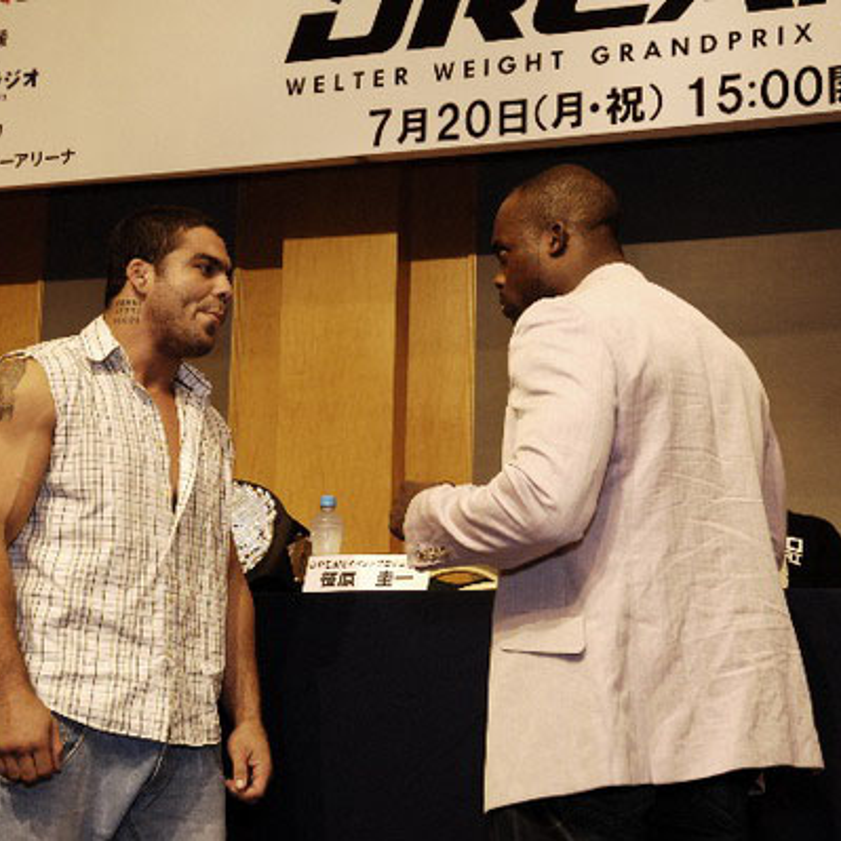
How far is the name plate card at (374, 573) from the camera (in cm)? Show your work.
Edges: (304, 576), (430, 574)
Physical size ~ 25.8 cm
Size in pixels = sqrt((430 - 304)**2 + (576 - 574)**2) = 126 px
Focal length ~ 1420 px
Distance from the camera = focal length * physical size / size in pixels = 1420 * 25.8 / 126 = 290.8 cm
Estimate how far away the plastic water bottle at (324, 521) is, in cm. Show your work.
Edges: (327, 494), (326, 555)
Physical size ~ 17.7 cm
Size in pixels = sqrt((327 - 326)**2 + (555 - 494)**2) = 61 px
Distance from the camera = focal length * physical size / size in pixels = 1420 * 17.7 / 61 = 412.0 cm
